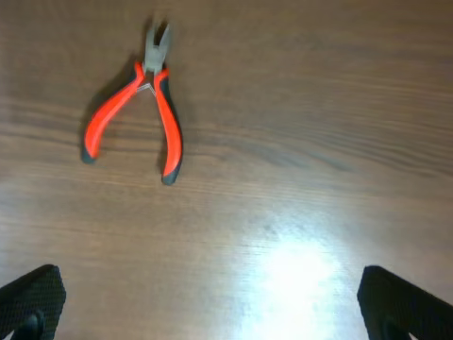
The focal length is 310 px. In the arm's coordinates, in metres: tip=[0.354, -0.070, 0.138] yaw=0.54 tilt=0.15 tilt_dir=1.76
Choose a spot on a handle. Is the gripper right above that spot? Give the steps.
Handle: pixel (112, 105)
Spot straight below the gripper: (200, 160)
Offset right in the image ≈ -0.060 m
Offset up in the image ≈ 0.043 m
Image right, in the arm's axes = (cos(yaw), sin(yaw)) = (cos(0.54), sin(0.54)) = (0.858, 0.514)
Image up, in the arm's axes = (-sin(yaw), cos(yaw)) = (-0.514, 0.858)
Move = offset right × image right + offset up × image up = -0.060 × (0.858, 0.514) + 0.043 × (-0.514, 0.858) = (-0.074, 0.006) m
Goal = tip + move = (0.354, -0.070) + (-0.074, 0.006) = (0.280, -0.064) m
Length of the move = √((-0.074)² + 0.006²) = 0.074 m
Lined up (within 0.02 m)? 0.074 ≥ 0.02, so no
